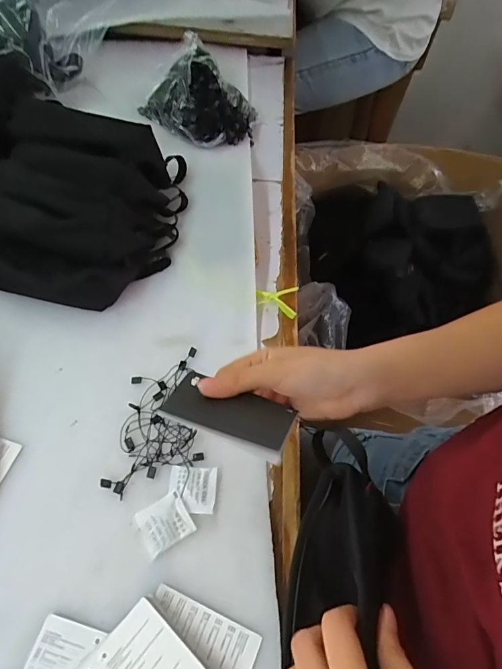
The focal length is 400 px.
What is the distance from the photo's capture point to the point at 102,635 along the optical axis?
0.31 meters

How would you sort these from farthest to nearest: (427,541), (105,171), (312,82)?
(312,82) → (105,171) → (427,541)

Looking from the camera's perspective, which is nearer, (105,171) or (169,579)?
(169,579)

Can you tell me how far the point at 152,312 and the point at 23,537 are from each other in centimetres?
24.3

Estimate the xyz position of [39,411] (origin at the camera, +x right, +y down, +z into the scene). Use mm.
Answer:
(-209, 76, 396)

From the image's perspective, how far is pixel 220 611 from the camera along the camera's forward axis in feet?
1.05

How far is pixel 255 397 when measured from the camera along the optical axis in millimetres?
298

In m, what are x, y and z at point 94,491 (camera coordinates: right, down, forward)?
(-0.142, 0.142, 0.361)

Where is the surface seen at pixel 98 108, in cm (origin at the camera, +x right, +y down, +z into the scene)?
(-23.8, -35.2, 62.2)

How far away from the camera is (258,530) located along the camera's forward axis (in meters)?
0.35

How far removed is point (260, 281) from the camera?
0.48 meters

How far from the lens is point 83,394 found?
1.329 ft

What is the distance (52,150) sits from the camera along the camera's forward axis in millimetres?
451

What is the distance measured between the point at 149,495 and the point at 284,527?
0.12m

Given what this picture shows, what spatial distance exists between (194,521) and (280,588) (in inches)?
3.51

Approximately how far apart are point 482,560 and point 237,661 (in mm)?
198

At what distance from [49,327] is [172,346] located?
13.5 cm

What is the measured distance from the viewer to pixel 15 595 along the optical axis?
319mm

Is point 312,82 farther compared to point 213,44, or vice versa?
point 312,82

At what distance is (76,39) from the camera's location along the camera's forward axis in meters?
0.63

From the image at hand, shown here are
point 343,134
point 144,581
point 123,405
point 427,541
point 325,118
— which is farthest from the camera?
point 343,134

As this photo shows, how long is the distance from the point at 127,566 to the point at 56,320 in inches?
10.18

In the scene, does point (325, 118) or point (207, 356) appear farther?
point (325, 118)
